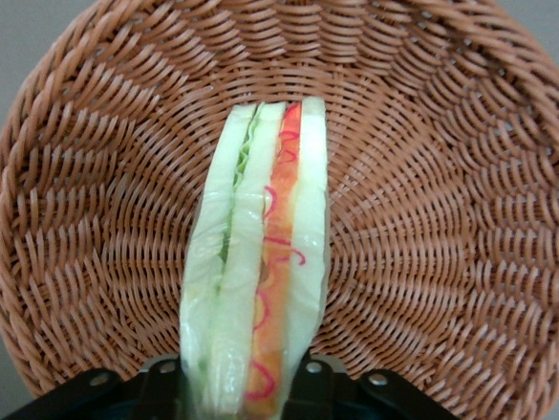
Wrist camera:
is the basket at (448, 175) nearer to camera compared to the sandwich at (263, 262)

No.

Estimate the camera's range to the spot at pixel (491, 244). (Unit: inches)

8.1 in.

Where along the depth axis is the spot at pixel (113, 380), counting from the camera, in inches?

4.3 in.

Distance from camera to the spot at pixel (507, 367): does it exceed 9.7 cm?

Yes.

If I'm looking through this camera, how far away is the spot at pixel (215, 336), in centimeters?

12.2 cm.

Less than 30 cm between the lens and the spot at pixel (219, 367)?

Yes.

